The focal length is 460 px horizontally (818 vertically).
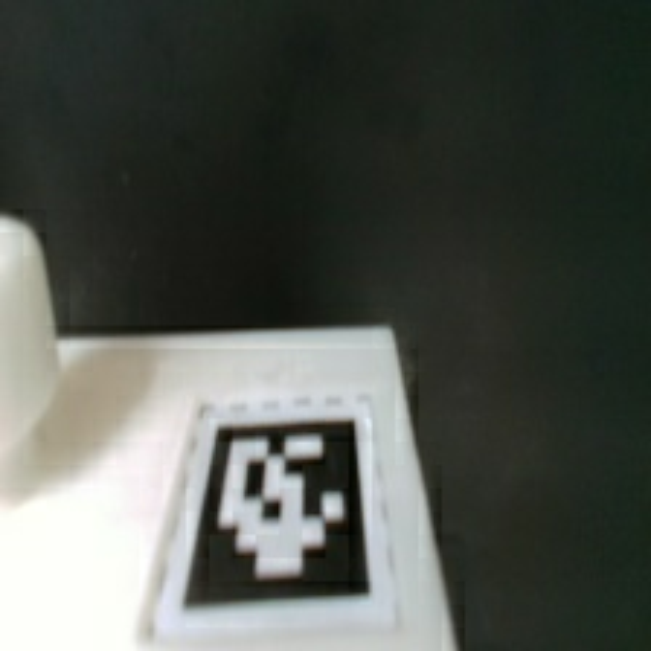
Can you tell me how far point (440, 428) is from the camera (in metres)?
0.14

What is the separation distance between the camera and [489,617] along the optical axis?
163 mm

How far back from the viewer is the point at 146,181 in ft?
0.40

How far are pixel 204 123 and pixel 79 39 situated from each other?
31 millimetres

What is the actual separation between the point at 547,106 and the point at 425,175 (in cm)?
3.2

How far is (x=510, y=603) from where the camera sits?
0.529ft

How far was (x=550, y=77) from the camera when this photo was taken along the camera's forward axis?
117mm

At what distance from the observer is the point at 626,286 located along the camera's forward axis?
0.13m

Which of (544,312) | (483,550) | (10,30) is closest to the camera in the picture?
(10,30)

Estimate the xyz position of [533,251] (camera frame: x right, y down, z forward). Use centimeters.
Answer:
(5.7, -1.1, 12.9)

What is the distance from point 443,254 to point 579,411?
0.177ft

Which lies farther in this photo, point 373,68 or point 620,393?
point 620,393

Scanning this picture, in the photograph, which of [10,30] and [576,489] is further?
[576,489]

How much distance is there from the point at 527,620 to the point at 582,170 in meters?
0.09

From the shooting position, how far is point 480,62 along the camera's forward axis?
11.6cm

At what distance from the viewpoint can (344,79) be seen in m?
0.12

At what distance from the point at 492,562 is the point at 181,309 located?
112mm

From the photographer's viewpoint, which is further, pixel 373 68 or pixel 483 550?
pixel 483 550

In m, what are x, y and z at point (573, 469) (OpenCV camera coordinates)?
(0.078, 0.027, 0.148)

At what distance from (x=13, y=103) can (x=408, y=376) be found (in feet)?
0.37

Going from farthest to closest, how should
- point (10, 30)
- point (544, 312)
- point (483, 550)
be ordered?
point (483, 550) > point (544, 312) > point (10, 30)

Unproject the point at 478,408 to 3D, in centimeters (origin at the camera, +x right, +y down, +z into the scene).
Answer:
(4.6, 1.5, 14.2)

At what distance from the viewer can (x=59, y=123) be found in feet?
0.39
